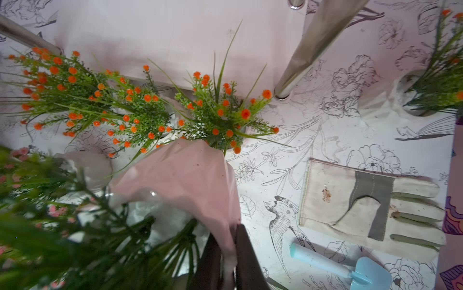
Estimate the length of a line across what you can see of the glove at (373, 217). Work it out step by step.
Real span ≈ 13.5 cm
Opposite edges: (367, 246), (383, 175)
Span in pixels = √((383 − 367)² + (246 − 175)²) = 73 px
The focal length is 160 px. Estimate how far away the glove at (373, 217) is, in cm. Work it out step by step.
Distance from the camera = focal length × real span ÷ span in pixels = 160 × 13.5 ÷ 73 = 29.6 cm
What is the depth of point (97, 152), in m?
0.391
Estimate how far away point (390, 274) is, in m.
0.314
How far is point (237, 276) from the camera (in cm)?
6.8
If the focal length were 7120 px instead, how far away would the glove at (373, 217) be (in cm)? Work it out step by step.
Distance from the camera = focal length × real span ÷ span in pixels = 7120 × 13.5 ÷ 73 = 1316.7 cm
